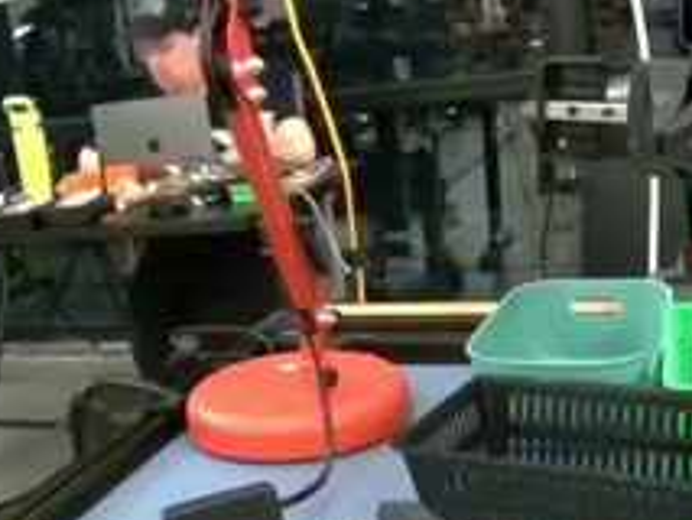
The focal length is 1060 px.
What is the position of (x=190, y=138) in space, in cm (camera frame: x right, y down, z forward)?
(-37.2, -28.2, 251.7)

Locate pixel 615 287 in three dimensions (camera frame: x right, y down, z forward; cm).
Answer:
(18.0, 2.1, 72.3)

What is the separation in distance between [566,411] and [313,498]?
0.144m

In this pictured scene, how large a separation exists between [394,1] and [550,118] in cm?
316.6

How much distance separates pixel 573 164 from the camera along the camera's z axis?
0.642 metres

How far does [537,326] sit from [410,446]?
25.5cm

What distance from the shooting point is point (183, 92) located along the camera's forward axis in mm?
2648

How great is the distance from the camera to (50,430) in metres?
3.089

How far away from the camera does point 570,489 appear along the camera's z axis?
461mm

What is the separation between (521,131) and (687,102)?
3110 mm

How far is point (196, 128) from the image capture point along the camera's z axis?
251.2 cm

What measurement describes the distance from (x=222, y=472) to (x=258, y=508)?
10.1 centimetres

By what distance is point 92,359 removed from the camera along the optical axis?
12.534 ft

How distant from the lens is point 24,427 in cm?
314.6

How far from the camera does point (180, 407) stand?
2.266 ft

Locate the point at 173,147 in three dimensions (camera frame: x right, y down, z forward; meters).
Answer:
(-0.414, -0.261, 2.535)

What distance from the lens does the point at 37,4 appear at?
3630 millimetres
